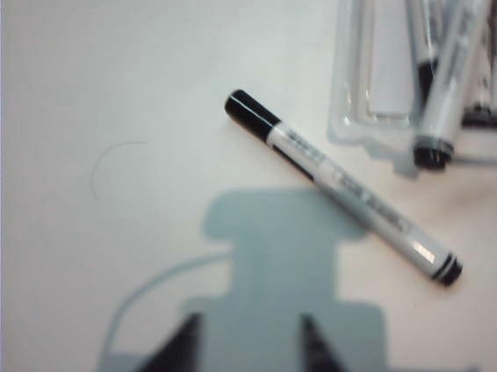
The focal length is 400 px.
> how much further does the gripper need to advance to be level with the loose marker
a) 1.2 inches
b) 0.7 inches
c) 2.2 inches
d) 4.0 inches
d)
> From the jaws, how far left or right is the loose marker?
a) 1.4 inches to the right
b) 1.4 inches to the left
a)
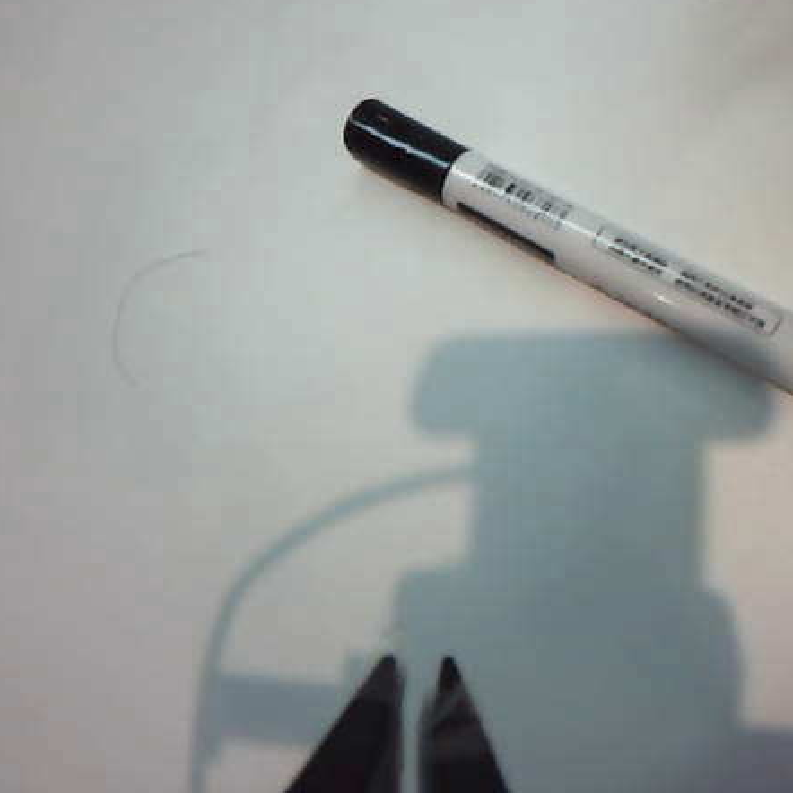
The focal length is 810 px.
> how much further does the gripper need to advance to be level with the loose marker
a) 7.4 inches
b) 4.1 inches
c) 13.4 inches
b)
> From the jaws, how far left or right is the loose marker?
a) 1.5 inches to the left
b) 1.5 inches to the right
b)
